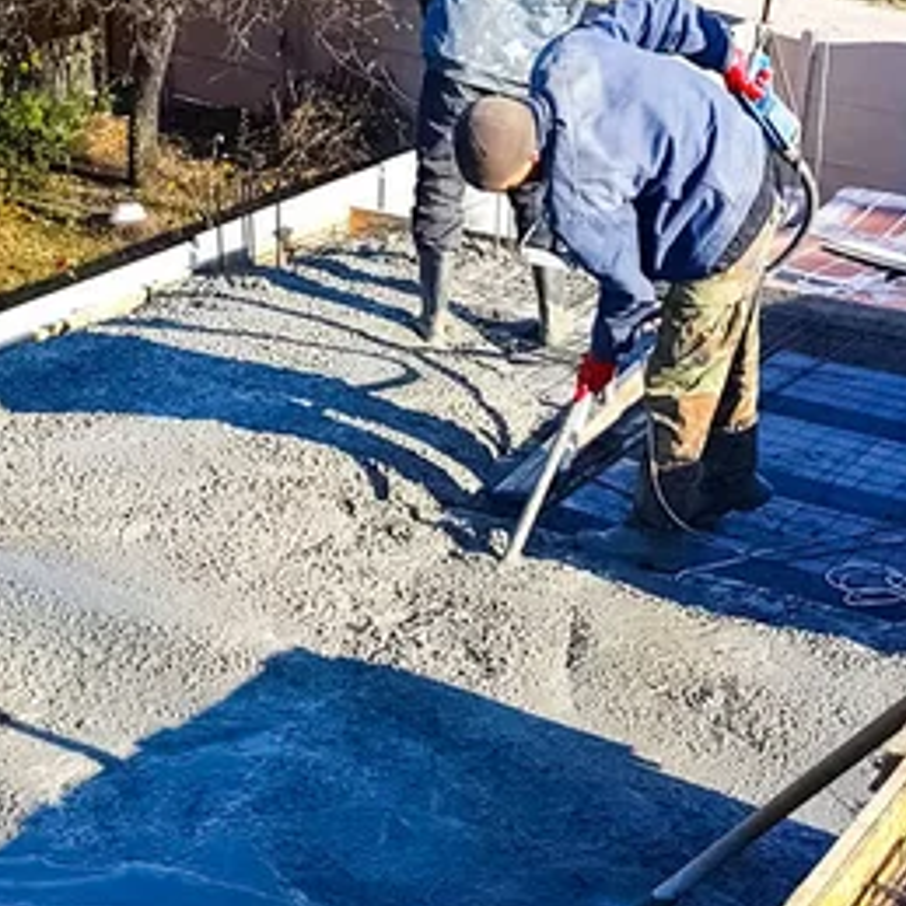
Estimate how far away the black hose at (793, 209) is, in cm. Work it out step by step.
Edges: (787, 153), (773, 273)
Physical size ≈ 30.1 cm
Size in pixels = √((787 − 773)² + (273 − 153)²) = 121 px
Focal length ≈ 1930 px
Distance = focal length × physical size / size in pixels = 1930 × 30.1 / 121 = 480.1 cm
